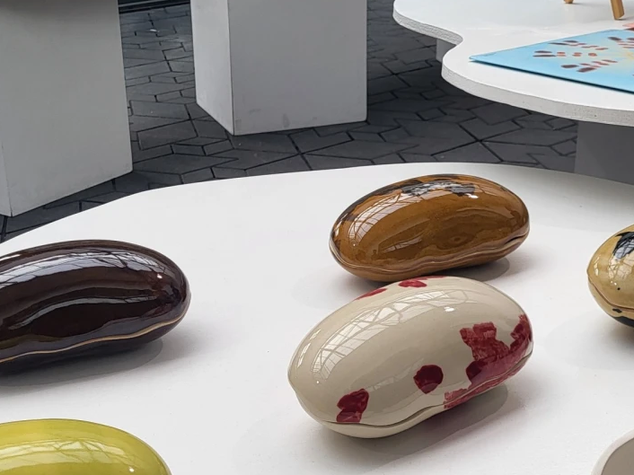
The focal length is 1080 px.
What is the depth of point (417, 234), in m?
0.92
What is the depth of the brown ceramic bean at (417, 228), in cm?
96.2
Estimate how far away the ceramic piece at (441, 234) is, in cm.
96.2
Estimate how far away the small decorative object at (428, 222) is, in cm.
96.2
